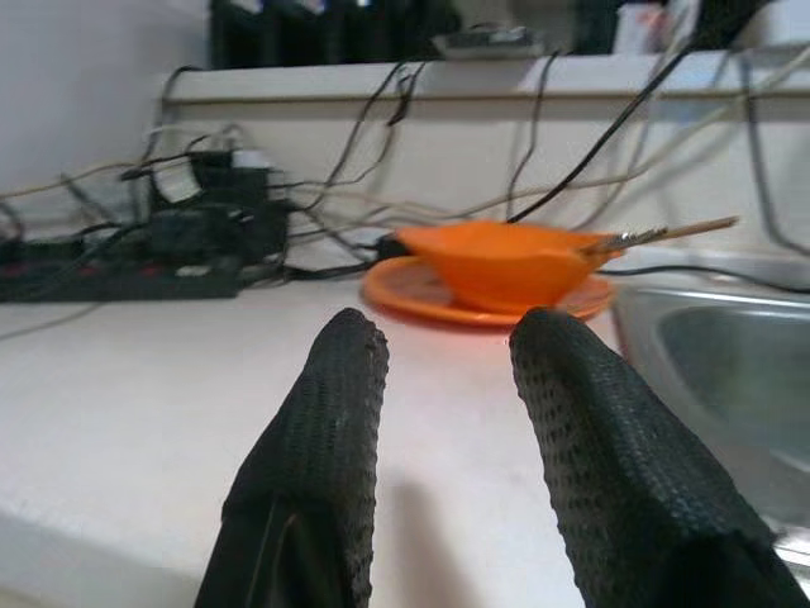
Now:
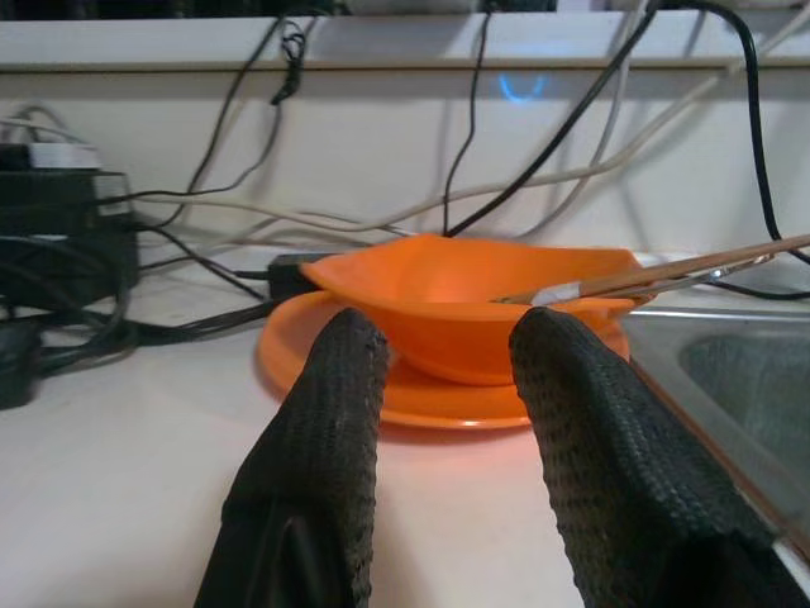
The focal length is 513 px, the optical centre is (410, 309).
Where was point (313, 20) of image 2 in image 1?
[422, 65]
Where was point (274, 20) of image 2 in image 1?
[394, 65]
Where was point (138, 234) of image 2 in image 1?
[292, 214]
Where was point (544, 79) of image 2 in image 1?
[594, 105]
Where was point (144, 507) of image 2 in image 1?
[297, 339]
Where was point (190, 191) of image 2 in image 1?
[329, 182]
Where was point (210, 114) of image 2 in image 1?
[346, 131]
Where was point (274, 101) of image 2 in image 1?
[389, 123]
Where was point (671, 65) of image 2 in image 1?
[696, 94]
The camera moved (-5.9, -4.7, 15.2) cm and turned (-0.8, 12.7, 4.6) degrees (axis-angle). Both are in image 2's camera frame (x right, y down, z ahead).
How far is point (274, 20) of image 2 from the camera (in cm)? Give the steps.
Same point in image 1: (394, 65)
Lens distortion: small
Corrected for the turn = (394, 65) rotated by (0.8, -12.7, -4.6) degrees = (256, 54)
Shift in y = 54 - 20 = 34 px
Pixels from centre = 54 - 309 = -255 px
Depth = (focal length · move down - pixels from centre · move ahead) / shift = (513 · (-4.7) - (-255) · 15.2) / 34 = (-2411.1 - (-3876)) / 34 = 1464.9 / 34 = 43.1 cm
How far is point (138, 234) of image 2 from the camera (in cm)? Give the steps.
Same point in image 1: (292, 214)
Lens distortion: small
Corrected for the turn = (292, 214) rotated by (0.8, -12.7, -4.6) degrees = (155, 214)
Shift in y = 214 - 234 = -20 px
Pixels from centre = 214 - 309 = -95 px
Depth = (focal length · move down - pixels from centre · move ahead) / shift = (513 · (-4.7) - (-95) · 15.2) / (-20) = (-2411.1 - (-1444)) / (-20) = -967.1 / (-20) = 48.4 cm
